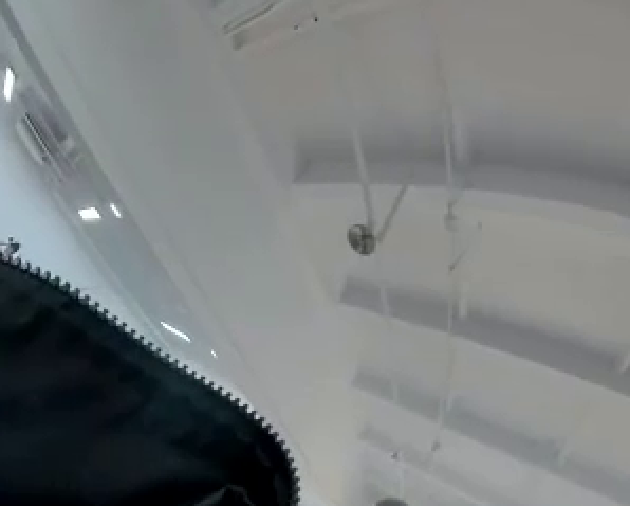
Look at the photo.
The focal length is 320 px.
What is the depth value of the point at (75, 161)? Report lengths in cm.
Approximately 512.2cm.
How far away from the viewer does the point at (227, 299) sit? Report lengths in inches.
Approximately 103.5in.
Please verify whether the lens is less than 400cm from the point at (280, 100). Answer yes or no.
Yes.
